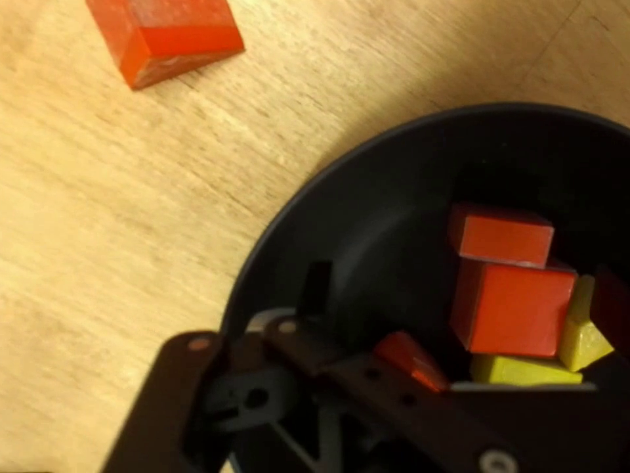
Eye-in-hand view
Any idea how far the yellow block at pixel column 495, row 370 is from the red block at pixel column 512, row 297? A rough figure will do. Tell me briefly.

3 cm

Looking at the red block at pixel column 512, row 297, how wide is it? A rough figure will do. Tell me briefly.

Around 4 cm, I'd say.

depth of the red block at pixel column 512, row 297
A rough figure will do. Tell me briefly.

Somewhere near 18 cm.

